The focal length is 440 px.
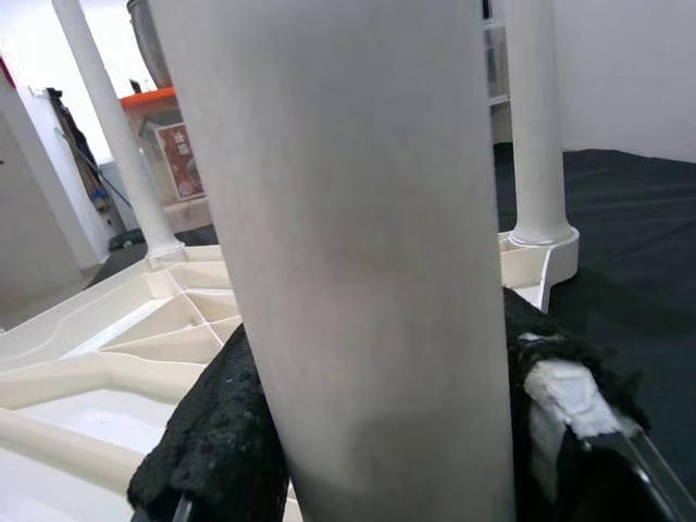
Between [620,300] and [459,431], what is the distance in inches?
11.36

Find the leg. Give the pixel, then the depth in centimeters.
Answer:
[348,218], 5.2 centimeters

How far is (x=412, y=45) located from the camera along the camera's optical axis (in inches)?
2.15

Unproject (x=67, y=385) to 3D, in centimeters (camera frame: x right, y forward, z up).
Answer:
(-21.7, 33.5, -9.5)

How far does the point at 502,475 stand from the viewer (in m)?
0.06

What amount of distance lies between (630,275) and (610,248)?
0.04 m

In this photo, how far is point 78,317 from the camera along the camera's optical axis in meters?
0.44

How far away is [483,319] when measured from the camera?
2.20 inches

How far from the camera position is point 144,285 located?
481mm

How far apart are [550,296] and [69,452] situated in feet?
1.08

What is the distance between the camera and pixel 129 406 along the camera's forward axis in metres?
0.30

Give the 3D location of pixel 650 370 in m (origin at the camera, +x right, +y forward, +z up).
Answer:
(0.157, 0.233, -0.058)

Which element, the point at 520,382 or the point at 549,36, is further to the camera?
the point at 549,36

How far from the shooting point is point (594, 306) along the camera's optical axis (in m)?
0.29

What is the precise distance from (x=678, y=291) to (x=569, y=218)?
0.15 m

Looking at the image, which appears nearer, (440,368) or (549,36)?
(440,368)

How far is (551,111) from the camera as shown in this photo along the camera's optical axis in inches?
12.07
